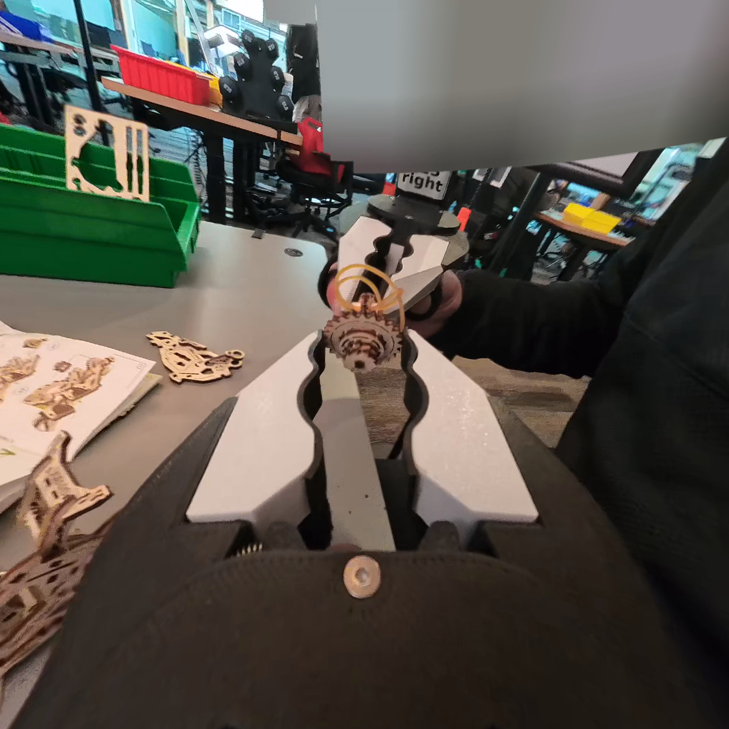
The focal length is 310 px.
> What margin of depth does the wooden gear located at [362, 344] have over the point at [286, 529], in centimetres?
6.5 cm
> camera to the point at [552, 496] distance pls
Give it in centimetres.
6.5 cm
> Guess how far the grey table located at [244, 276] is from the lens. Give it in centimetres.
45.5 cm
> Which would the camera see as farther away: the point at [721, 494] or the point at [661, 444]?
the point at [661, 444]
